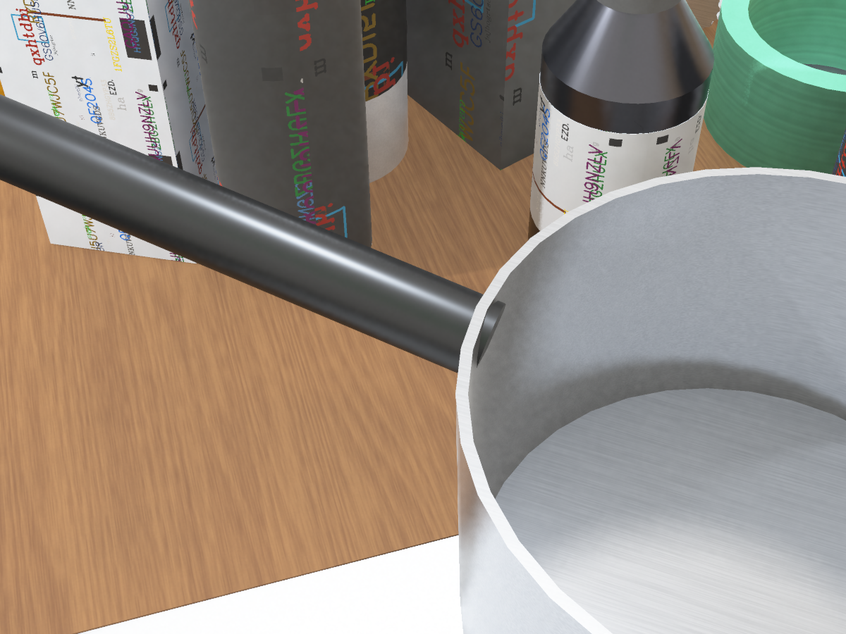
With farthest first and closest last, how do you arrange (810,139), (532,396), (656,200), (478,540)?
(810,139), (532,396), (656,200), (478,540)

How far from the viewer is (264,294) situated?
1.489 feet

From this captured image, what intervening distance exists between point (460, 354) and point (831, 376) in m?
0.153

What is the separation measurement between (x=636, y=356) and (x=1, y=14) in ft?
0.753

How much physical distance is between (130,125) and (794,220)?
0.712 ft

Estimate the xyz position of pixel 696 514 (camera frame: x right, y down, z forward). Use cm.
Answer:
(8.4, 6.1, 38.3)

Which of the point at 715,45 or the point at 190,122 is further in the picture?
the point at 715,45

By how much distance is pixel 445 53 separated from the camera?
0.494m

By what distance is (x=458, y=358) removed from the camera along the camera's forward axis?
318mm

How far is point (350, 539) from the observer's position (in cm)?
38.2

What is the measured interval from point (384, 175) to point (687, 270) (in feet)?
0.524

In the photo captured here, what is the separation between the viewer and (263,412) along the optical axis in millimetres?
416

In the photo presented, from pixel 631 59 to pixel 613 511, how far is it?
14.0cm

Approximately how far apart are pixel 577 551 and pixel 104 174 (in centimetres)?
17.5

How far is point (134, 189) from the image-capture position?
326 mm

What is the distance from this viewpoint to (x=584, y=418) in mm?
409

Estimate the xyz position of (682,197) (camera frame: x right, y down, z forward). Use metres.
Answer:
(0.074, -0.034, 0.355)

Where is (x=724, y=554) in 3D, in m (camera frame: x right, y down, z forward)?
(0.090, 0.071, 0.373)

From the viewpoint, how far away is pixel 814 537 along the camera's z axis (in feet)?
1.236

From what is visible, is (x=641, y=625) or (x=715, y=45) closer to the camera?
(x=641, y=625)

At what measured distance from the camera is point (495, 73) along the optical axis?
47.0 centimetres

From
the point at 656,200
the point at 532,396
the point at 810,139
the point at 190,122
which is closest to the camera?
the point at 656,200
